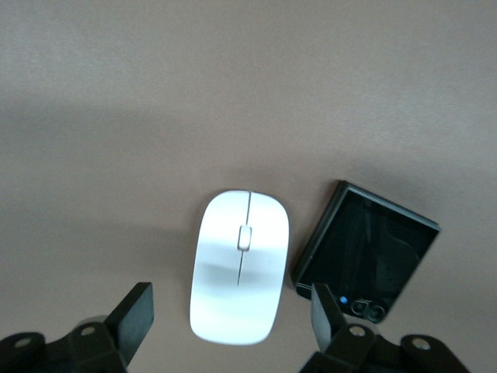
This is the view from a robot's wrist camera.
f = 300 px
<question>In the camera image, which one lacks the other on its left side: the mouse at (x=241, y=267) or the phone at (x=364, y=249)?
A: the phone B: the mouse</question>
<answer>B: the mouse</answer>
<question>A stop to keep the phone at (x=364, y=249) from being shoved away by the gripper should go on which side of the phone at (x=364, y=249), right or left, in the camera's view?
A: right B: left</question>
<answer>A: right</answer>
